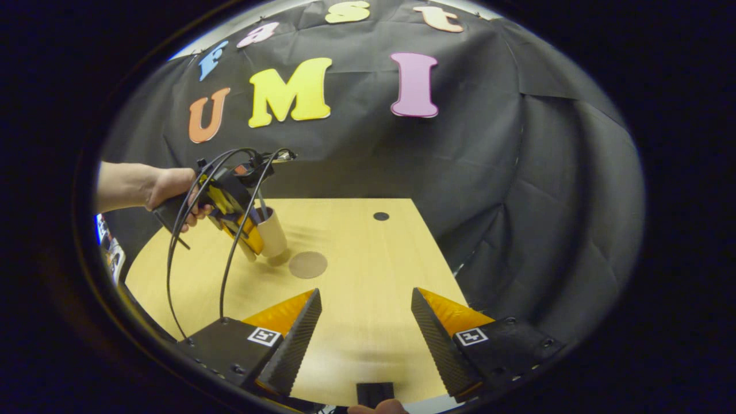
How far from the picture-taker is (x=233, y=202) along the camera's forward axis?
0.23 meters

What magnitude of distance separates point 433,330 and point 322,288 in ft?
1.03

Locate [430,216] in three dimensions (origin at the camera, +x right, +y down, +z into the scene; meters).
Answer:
(0.255, 0.019, 0.733)

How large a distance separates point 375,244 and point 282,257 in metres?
0.25

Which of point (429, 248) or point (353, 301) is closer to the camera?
point (353, 301)

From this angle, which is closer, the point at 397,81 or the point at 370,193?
the point at 397,81

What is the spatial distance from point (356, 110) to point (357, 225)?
0.43m

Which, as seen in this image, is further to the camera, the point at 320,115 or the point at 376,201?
the point at 376,201

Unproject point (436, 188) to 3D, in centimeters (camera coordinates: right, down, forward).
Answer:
(26.0, -10.5, 67.3)

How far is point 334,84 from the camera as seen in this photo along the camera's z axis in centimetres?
47.8

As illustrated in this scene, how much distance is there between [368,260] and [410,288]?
0.428 feet

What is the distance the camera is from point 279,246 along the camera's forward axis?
0.35 metres

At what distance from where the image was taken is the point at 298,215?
599 millimetres

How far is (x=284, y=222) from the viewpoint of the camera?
560 millimetres

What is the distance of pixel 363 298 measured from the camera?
0.33 meters

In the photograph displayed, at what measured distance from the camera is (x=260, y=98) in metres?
0.49

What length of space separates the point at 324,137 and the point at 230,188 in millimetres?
449

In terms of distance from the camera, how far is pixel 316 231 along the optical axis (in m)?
0.53

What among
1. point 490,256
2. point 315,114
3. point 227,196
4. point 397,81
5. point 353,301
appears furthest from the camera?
point 490,256

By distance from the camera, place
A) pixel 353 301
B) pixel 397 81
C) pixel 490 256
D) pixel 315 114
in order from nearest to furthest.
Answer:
pixel 353 301
pixel 397 81
pixel 315 114
pixel 490 256

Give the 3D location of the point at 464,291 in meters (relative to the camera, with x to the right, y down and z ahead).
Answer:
(0.517, 0.485, 0.825)

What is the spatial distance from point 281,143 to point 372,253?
54.6cm

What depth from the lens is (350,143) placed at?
0.59 metres
